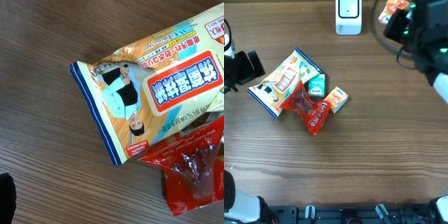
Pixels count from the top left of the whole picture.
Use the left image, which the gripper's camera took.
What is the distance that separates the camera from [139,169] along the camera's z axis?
30.3 cm

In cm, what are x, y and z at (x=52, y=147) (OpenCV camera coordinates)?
(-7.8, 4.7, 28.1)

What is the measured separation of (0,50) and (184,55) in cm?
21.1

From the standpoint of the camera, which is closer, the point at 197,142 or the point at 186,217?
the point at 197,142

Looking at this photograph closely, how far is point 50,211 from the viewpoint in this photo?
0.994ft

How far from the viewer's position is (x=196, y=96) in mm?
245

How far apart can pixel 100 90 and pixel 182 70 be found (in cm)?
9.8

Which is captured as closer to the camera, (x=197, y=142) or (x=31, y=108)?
(x=197, y=142)

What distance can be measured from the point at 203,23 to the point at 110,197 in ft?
0.854

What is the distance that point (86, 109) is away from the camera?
0.899ft

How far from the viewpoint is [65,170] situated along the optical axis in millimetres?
291

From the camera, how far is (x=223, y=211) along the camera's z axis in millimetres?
341

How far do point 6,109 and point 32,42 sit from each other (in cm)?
8.7

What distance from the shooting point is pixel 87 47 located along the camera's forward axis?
25.6cm

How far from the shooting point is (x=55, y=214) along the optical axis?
1.002 ft

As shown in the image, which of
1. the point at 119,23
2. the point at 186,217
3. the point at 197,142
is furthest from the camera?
the point at 186,217

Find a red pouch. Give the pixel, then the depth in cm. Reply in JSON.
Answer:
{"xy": [194, 168], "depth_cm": 23.9}

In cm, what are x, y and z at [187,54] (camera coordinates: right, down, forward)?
(8.6, -6.6, 23.6)
